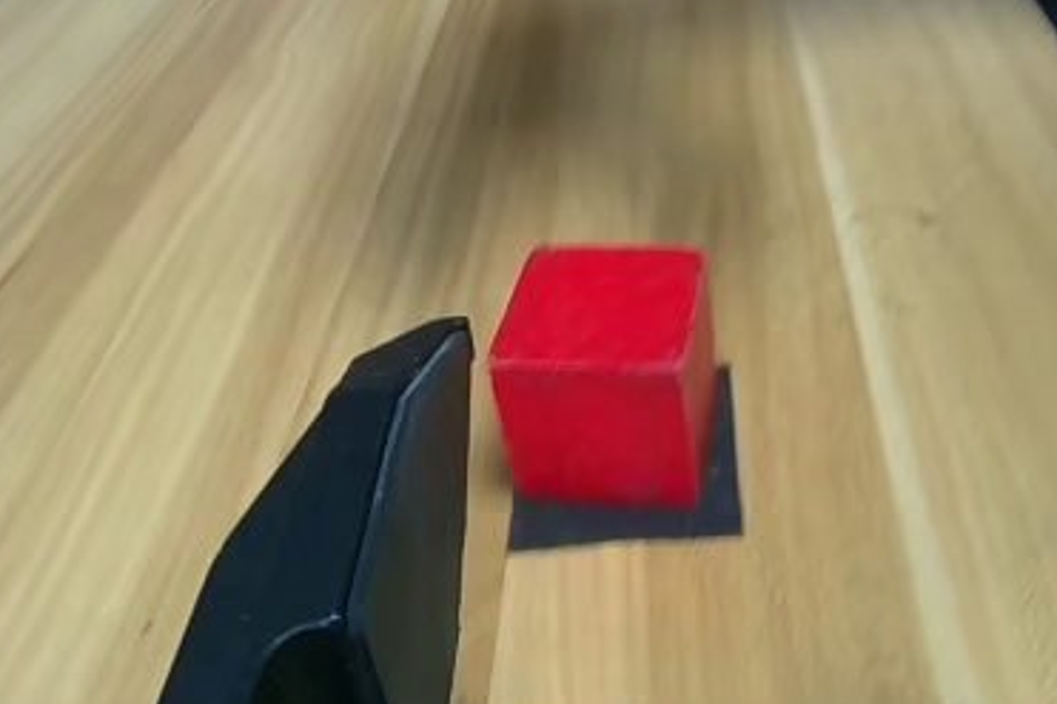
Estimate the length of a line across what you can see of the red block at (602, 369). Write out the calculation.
Actual span ≈ 5.4 cm
Edge pixels: (597, 500), (607, 246)
Span in the image = √((607 - 597)² + (500 - 246)²) = 254 px
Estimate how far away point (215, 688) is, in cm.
6.8
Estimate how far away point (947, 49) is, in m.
0.388
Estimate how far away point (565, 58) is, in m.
0.411
